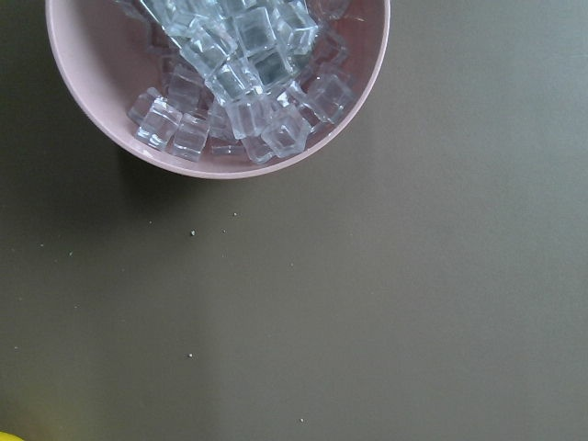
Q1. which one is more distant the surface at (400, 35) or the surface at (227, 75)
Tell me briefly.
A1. The farther one is the surface at (400, 35).

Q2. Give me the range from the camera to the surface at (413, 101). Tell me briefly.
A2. 13.8 in, roughly.

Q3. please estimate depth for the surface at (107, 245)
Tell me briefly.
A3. 13.5 in from the camera.

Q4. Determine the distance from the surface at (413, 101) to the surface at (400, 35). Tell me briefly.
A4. Around 2.2 in, point to point.

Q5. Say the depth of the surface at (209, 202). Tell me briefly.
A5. Approximately 13.6 in.

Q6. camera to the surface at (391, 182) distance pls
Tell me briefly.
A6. About 13.8 in.

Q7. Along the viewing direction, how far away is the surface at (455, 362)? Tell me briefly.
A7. The camera is 14.0 in from the surface at (455, 362).

